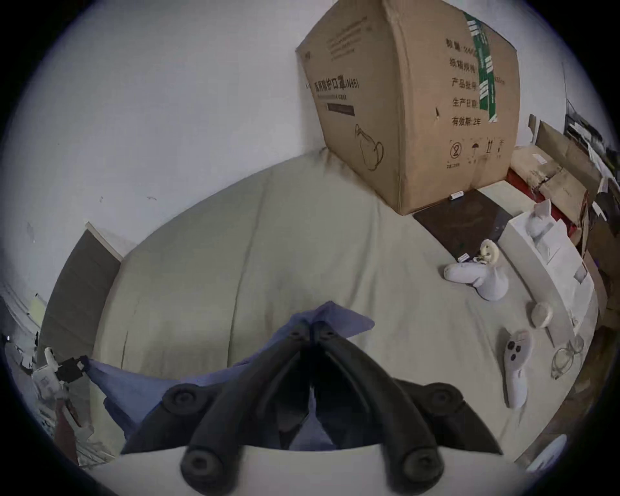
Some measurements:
how much further back is the spot at pixel (280, 143) compared to the spot at pixel (403, 238)
I need it in cm. Roughly is fine. Answer in a sentence.

The range offset of the spot at pixel (280, 143) beyond the spot at pixel (403, 238) is 40cm.

how much further back is the spot at pixel (407, 189) compared to the spot at pixel (395, 282)
I need it in cm. Roughly is fine. Answer in a sentence.

The range offset of the spot at pixel (407, 189) beyond the spot at pixel (395, 282) is 5cm.

how much further back is the spot at pixel (423, 241) compared to the spot at pixel (406, 135)
I need it in cm. Roughly is fine. Answer in a sentence.

The range offset of the spot at pixel (423, 241) beyond the spot at pixel (406, 135) is 7cm.

I'm wondering how far the spot at pixel (403, 238) is from the spot at pixel (356, 288). I need it in cm. Roughly is fine. Answer in a sentence.

Measured in 3D, the distance from the spot at pixel (356, 288) to the spot at pixel (403, 238) is 15cm.

Please report the distance between the lens and the spot at pixel (356, 288). I need it in cm. Roughly is fine. Answer in a sentence.

Measured from the camera, the spot at pixel (356, 288) is 31cm away.

Find the real distance, not the image one, between the spot at pixel (395, 282) and the spot at pixel (280, 143). I need it in cm. Roughly is fine. Answer in a sentence.

Measured point to point, the spot at pixel (395, 282) and the spot at pixel (280, 143) are 76cm apart.

